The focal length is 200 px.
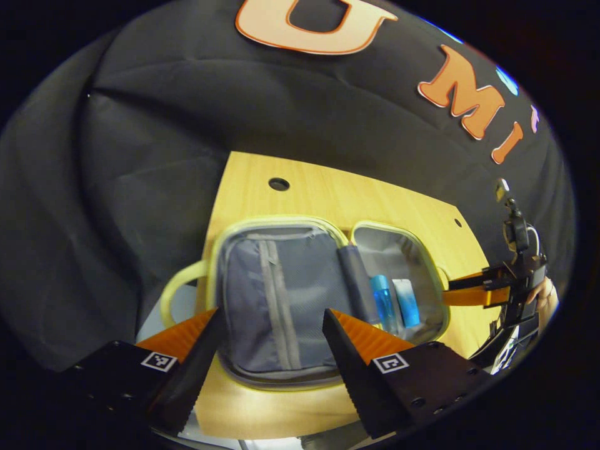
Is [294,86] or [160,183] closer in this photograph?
[294,86]

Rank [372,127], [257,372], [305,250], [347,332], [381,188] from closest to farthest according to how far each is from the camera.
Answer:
[347,332], [257,372], [305,250], [372,127], [381,188]

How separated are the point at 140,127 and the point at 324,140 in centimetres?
49.1

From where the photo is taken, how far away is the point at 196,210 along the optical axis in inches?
24.01

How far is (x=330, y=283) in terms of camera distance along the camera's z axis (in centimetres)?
29.1

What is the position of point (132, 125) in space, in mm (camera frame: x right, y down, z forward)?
(-413, -298, 314)

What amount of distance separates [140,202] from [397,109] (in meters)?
0.784

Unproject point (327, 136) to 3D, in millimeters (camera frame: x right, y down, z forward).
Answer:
(78, -259, 471)

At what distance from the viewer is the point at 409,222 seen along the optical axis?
573mm

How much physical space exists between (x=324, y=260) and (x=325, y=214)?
0.179 m

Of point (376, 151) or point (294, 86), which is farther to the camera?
point (376, 151)

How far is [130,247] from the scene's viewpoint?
54.2 cm

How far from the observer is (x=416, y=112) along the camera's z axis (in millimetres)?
372

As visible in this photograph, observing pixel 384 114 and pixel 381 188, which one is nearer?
pixel 384 114

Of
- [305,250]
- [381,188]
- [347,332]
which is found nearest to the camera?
[347,332]

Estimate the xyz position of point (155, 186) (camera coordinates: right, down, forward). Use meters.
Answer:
(-0.423, -0.135, 0.473)

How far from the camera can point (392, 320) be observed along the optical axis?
0.301 m

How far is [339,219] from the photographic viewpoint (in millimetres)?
473

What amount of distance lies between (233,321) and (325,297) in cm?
13.6

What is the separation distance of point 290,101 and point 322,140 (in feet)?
0.494

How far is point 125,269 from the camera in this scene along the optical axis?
0.551 meters

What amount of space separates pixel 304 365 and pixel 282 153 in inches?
21.83

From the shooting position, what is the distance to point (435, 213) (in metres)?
0.685
